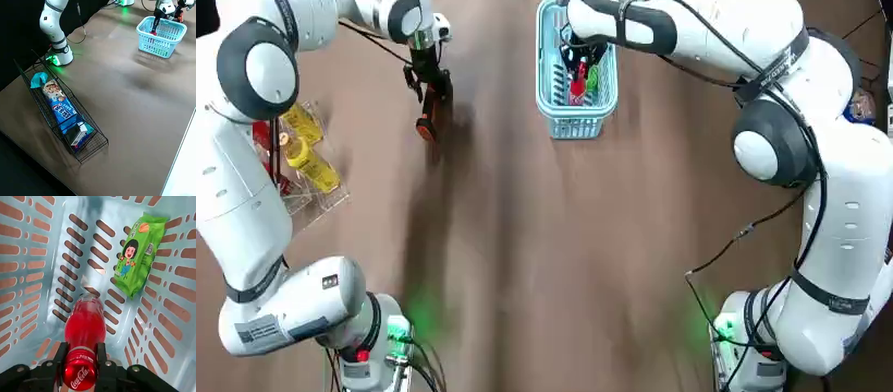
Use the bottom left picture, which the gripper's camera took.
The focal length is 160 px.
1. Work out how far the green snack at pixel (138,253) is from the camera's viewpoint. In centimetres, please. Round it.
22 centimetres.
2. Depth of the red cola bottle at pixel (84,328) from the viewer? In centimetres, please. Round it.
16 centimetres.
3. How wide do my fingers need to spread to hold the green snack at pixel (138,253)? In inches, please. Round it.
2 inches.
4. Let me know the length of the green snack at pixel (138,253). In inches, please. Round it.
5 inches.
